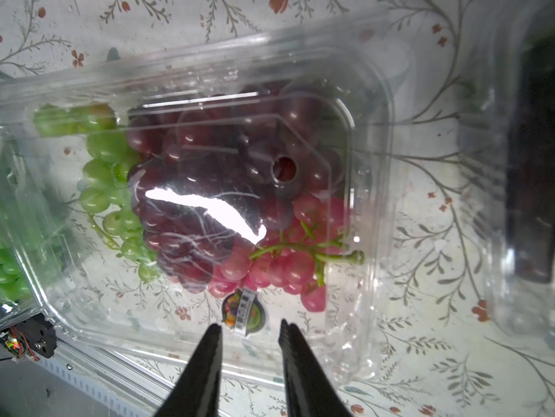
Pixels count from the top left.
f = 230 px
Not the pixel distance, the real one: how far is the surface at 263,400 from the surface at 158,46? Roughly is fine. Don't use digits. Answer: thirty-two centimetres
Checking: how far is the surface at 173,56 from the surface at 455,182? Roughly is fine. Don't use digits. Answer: nineteen centimetres
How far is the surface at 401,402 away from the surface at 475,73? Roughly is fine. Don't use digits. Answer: twenty-three centimetres
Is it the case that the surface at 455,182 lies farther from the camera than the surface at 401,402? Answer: nope
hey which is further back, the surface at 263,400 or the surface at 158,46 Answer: the surface at 263,400
